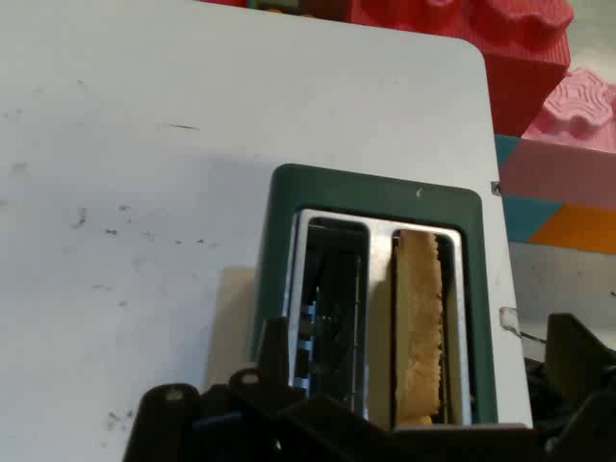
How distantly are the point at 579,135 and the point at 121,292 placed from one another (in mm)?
772

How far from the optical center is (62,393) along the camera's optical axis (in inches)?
16.25

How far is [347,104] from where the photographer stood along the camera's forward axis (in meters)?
0.580

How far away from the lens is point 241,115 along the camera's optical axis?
55.5 centimetres

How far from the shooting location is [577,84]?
3.117 ft

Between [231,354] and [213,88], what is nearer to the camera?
[231,354]

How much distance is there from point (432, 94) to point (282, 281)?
0.367 metres

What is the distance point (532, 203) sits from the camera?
1.066 meters

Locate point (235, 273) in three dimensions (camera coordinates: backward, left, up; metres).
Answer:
(-0.474, 0.060, -0.036)

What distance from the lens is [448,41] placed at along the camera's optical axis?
643mm

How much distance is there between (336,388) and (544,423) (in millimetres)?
568

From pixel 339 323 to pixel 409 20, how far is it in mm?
553

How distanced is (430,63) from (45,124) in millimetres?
386

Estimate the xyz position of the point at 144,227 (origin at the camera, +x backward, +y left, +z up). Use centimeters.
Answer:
(-48.4, 13.6, 0.2)

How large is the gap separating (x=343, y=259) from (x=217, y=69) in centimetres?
30.4

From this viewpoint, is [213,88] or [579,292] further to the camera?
[579,292]

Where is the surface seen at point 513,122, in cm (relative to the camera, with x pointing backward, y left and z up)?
(-89.6, -31.3, 16.5)

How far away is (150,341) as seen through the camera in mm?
438

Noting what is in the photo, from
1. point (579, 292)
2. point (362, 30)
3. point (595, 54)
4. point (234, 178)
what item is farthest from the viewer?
point (595, 54)

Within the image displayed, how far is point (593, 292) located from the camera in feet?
3.788

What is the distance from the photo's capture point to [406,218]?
1.085 ft

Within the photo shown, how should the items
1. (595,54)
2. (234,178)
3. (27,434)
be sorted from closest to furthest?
1. (27,434)
2. (234,178)
3. (595,54)

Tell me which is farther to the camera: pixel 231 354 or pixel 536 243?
pixel 536 243
